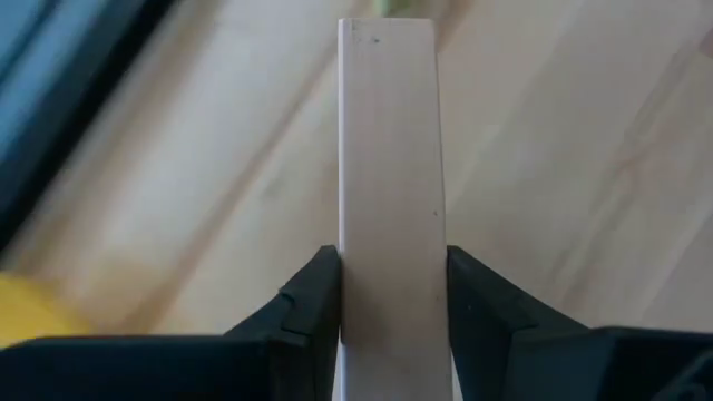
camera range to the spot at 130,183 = 7.6 in
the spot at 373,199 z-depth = 3.8 in
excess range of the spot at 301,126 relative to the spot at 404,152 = 3.3 in
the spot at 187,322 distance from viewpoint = 7.1 in
